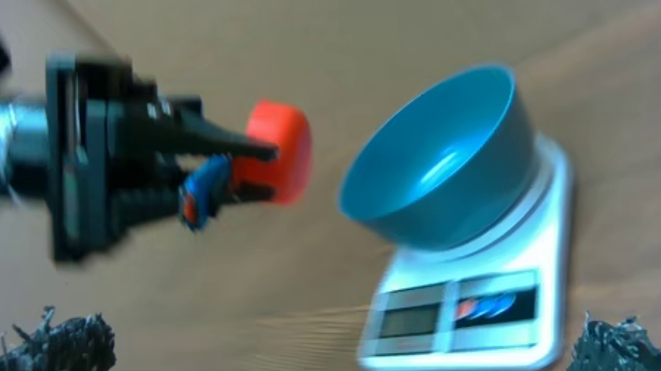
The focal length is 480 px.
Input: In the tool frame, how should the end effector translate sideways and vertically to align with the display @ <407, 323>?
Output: Right: 4.4 cm and down: 18.2 cm
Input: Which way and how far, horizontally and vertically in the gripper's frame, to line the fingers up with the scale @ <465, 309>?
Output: Right: 8.0 cm and down: 15.2 cm
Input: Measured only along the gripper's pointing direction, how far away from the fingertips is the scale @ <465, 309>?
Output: 18.6 cm
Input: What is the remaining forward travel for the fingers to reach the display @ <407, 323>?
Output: 20.6 cm
